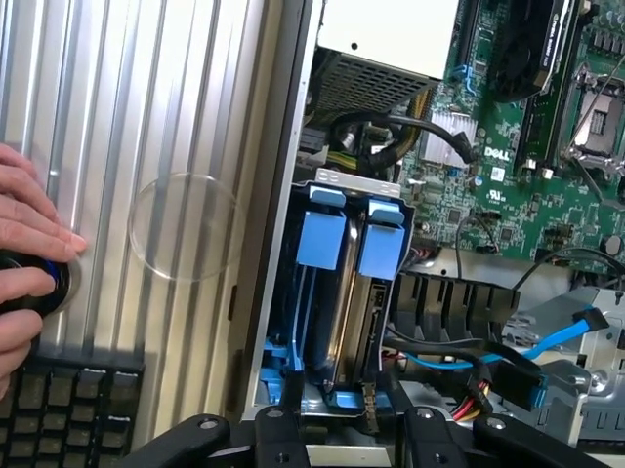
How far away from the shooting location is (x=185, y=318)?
1.106 feet

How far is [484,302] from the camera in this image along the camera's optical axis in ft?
0.926

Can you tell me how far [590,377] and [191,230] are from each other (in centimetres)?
30.2

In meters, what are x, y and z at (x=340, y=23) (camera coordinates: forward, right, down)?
(0.168, 0.013, -0.095)

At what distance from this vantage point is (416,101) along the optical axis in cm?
25.1

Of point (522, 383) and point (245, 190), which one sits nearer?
point (522, 383)

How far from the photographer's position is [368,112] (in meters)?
0.247

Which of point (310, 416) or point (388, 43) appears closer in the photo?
point (388, 43)

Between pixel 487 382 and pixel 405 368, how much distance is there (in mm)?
89

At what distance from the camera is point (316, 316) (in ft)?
0.699

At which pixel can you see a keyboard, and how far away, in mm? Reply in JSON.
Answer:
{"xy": [67, 409], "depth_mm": 296}

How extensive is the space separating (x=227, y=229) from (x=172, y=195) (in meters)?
0.054

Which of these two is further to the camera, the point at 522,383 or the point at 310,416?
the point at 310,416

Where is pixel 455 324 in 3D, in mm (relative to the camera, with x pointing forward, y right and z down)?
(277, 104, 62)

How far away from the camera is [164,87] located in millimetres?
314

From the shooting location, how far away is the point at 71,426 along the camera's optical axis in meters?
0.297

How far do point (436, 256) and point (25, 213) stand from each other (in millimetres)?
336

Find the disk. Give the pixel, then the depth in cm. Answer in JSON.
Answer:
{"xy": [353, 327], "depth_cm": 20.1}

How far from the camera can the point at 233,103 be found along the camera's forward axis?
328mm
